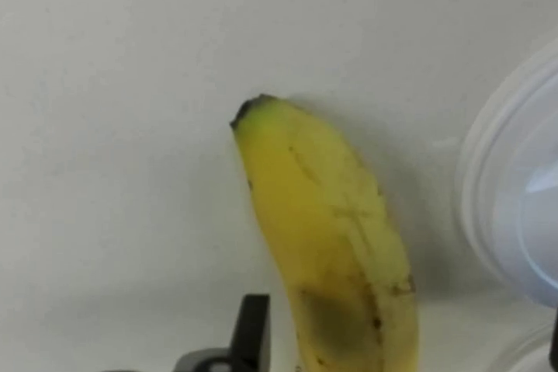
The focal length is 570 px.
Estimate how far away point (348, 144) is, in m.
0.158
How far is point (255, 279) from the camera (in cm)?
19.8
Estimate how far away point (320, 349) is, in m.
0.178
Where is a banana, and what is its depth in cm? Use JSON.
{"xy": [333, 238], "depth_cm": 15.5}
